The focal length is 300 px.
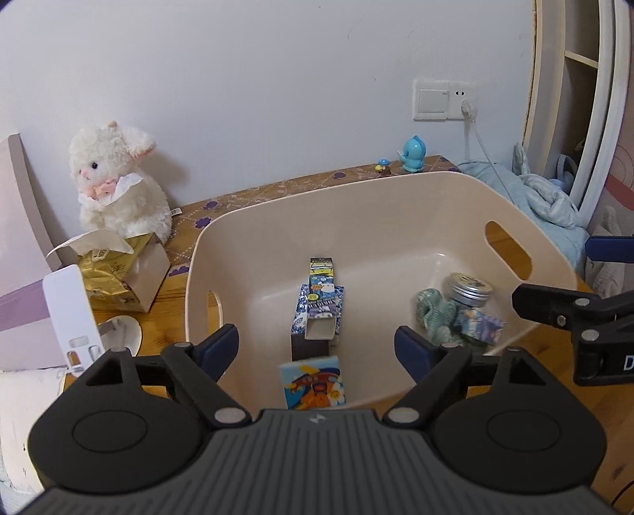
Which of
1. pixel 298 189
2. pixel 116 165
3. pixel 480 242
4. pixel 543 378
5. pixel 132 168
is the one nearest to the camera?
pixel 543 378

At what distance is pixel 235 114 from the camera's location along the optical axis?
45.6 centimetres

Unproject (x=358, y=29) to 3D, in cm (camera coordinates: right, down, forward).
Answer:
(6.8, -40.6, 40.3)

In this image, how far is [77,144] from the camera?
30.7cm

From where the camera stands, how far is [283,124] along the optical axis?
0.493 m

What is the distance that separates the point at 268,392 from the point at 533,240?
0.956 feet

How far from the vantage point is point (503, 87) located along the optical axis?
0.532m

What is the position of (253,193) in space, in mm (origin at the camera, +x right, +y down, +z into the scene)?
(-125, -124, 537)

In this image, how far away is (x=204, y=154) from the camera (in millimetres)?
486

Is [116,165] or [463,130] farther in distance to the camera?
[463,130]

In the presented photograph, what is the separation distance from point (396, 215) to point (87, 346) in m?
0.375

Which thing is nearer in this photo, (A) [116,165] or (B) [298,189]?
(A) [116,165]

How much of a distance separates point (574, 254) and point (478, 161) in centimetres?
34.0

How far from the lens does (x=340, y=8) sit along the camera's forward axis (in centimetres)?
36.9

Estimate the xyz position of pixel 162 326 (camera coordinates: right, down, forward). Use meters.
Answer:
(-0.196, 0.083, 0.326)

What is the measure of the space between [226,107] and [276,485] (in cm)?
52.6

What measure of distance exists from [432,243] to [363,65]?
0.354 meters

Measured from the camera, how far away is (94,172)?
33.4 centimetres

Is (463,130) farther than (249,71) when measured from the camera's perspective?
Yes

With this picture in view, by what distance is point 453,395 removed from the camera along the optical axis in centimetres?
7.5

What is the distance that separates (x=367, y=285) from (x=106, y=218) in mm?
400

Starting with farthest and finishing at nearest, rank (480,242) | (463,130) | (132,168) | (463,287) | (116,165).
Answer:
(463,130), (132,168), (116,165), (480,242), (463,287)

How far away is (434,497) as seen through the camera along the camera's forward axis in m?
0.035
